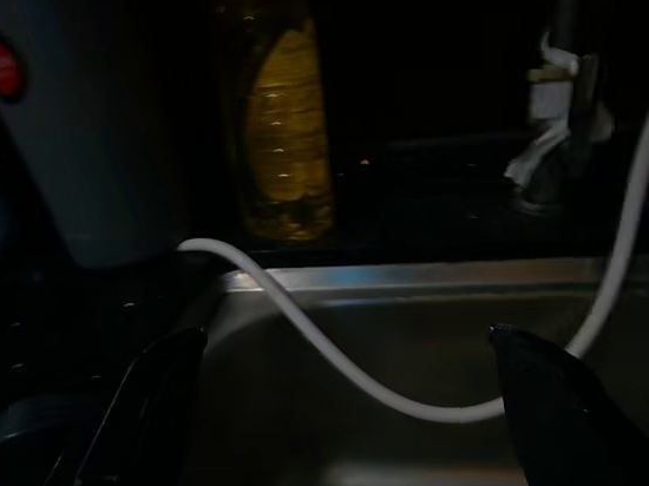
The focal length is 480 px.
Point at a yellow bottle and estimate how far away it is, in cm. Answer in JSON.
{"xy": [276, 118], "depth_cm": 38.6}
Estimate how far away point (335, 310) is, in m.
0.38
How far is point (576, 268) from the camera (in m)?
0.35
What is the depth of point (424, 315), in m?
0.37
